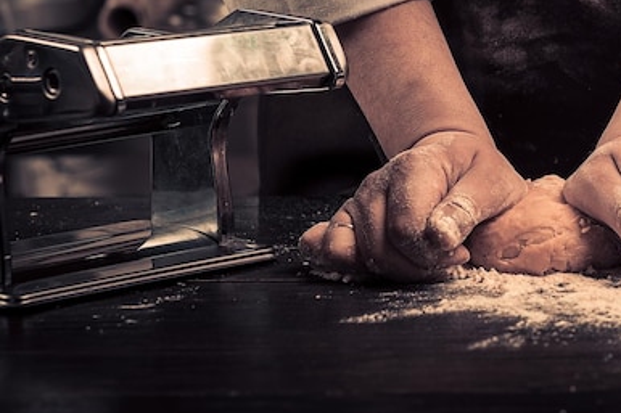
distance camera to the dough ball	131cm.
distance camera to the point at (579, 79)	158cm.
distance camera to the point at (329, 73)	128cm.
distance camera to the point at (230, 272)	131cm.
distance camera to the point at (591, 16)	158cm.
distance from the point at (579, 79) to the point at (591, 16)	5cm.
